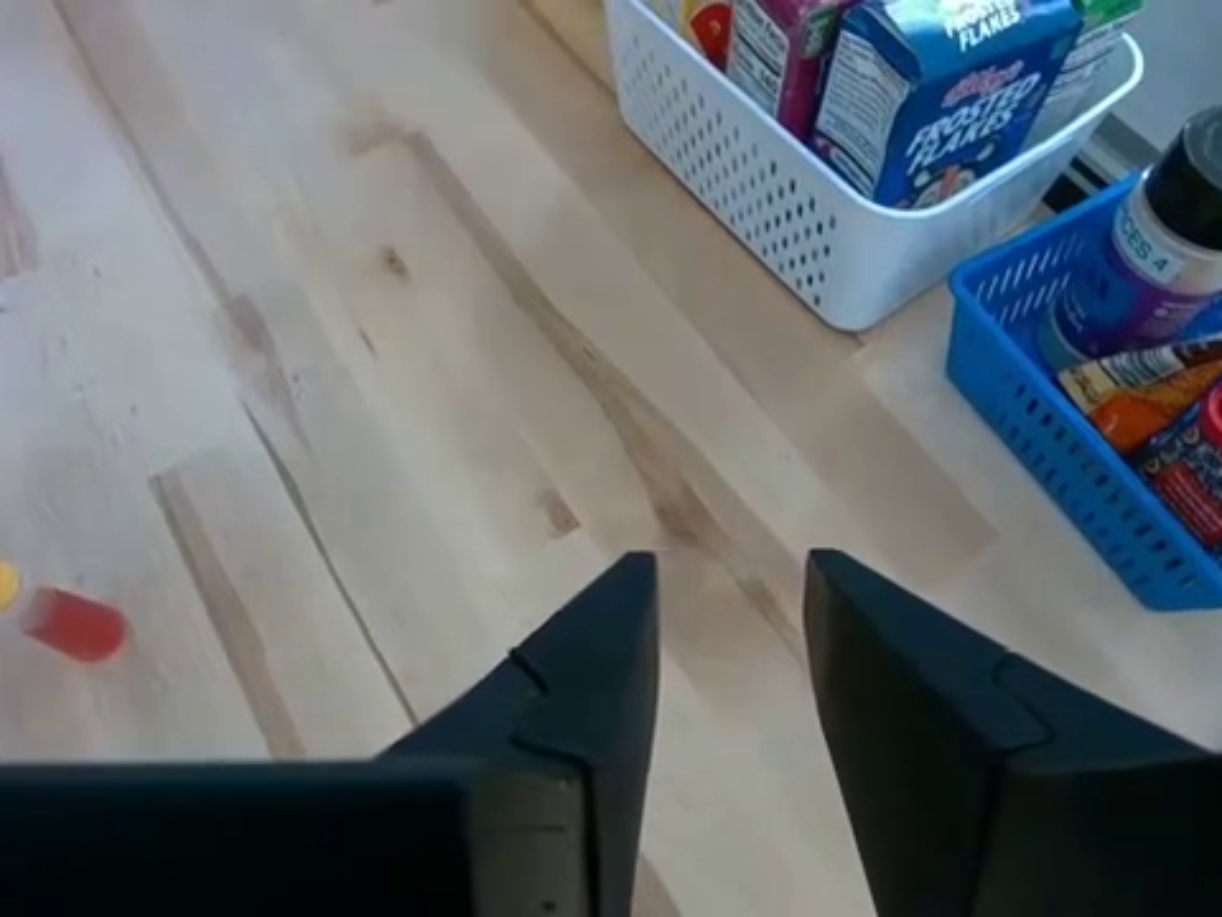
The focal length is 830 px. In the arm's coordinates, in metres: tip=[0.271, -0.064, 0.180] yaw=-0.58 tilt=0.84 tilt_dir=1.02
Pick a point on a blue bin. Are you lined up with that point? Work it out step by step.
Blue bin: pixel (1073, 457)
Going straight down, the gripper lands at: (715, 773)
Offset right in the image ≈ 0.129 m
Offset up in the image ≈ 0.102 m
Image right, in the arm's axes = (cos(yaw), sin(yaw)) = (cos(-0.58), sin(-0.58)) = (0.836, -0.548)
Image up, in the arm's axes = (-sin(yaw), cos(yaw)) = (0.548, 0.836)
Move = offset right × image right + offset up × image up = 0.129 × (0.836, -0.548) + 0.102 × (0.548, 0.836) = (0.164, 0.015) m
Target = tip + move = (0.271, -0.064) + (0.164, 0.015) = (0.435, -0.049) m
Length of the move = √(0.164² + 0.015²) = 0.165 m
Lined up (within 0.02 m)? 0.165 ≥ 0.02, so no
